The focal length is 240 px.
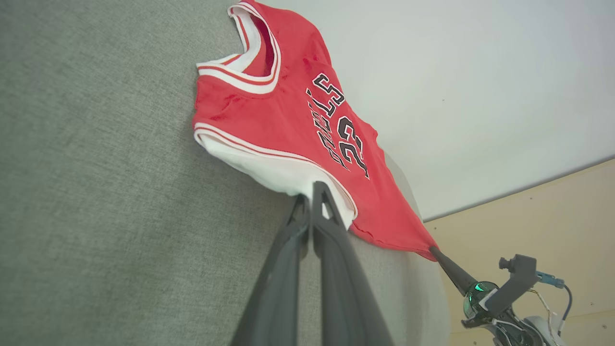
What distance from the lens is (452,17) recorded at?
54.7 cm

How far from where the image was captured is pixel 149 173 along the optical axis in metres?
0.155

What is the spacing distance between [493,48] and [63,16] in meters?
0.855

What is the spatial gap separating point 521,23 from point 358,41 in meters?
0.426

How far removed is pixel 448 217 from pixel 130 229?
1466 mm

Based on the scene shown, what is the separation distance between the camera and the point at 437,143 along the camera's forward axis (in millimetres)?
875

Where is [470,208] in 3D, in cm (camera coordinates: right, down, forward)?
(88.5, 13.4, 125.0)

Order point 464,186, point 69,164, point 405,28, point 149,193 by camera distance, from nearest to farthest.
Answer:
1. point 69,164
2. point 149,193
3. point 405,28
4. point 464,186

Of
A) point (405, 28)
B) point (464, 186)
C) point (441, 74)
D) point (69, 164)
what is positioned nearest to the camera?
point (69, 164)

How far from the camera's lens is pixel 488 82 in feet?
2.257

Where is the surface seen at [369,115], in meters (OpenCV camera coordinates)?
(0.199, -0.222, 0.751)

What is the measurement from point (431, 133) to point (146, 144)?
89.1 cm

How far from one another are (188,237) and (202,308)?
0.159 feet

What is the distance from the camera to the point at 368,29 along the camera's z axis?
55.6 centimetres

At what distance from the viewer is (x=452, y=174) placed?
1.019 metres

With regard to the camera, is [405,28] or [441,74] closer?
[405,28]

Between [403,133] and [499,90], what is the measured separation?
0.308 m

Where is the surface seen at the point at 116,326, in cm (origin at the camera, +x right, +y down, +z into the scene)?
(-9.9, 7.4, 11.5)

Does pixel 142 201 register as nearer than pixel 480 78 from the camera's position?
Yes

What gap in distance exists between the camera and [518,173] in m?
1.031

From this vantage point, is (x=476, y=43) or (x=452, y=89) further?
(x=452, y=89)

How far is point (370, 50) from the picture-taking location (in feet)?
1.956

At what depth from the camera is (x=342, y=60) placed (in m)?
0.611
